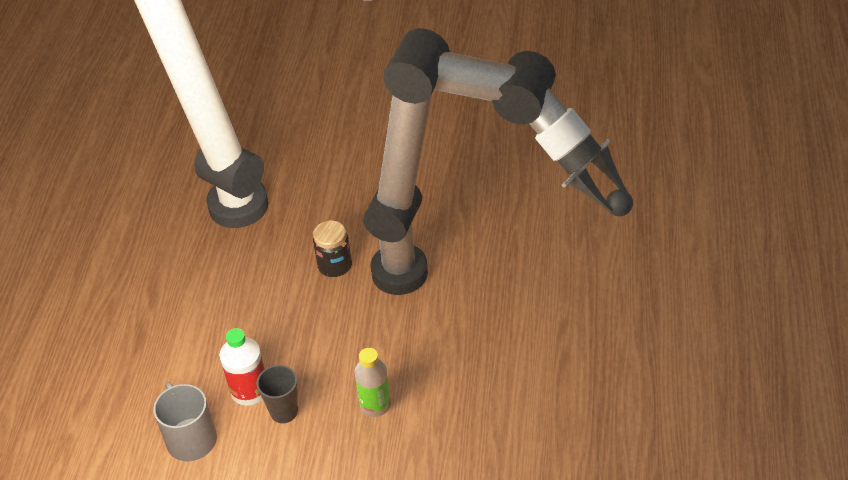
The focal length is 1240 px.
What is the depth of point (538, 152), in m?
2.482
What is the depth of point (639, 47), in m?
2.687
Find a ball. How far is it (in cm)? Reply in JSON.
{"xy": [620, 202], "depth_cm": 193.4}
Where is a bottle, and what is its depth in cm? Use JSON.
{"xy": [372, 384], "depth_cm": 200.5}
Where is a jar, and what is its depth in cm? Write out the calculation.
Position in the image: (332, 249)
Endpoints: (327, 221), (336, 276)
Size in the image = √((336 - 327)² + (276 - 221)²) = 56 px
Physical size ≈ 10.4 cm
Distance = focal length · physical size / size in the image = 1240 · 10.4 / 56 = 230.3 cm
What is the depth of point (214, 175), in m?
2.309
